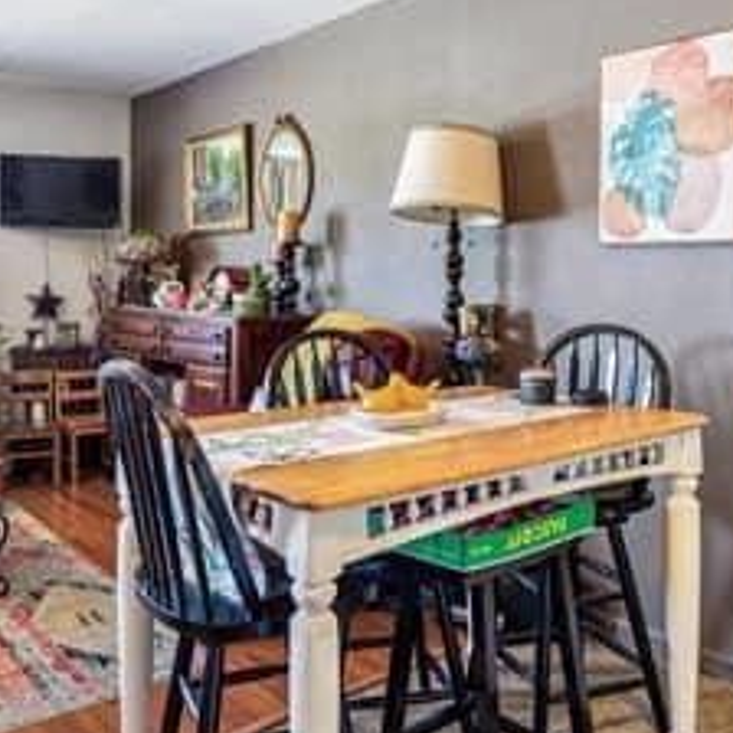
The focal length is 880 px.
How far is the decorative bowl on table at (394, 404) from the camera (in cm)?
220.3
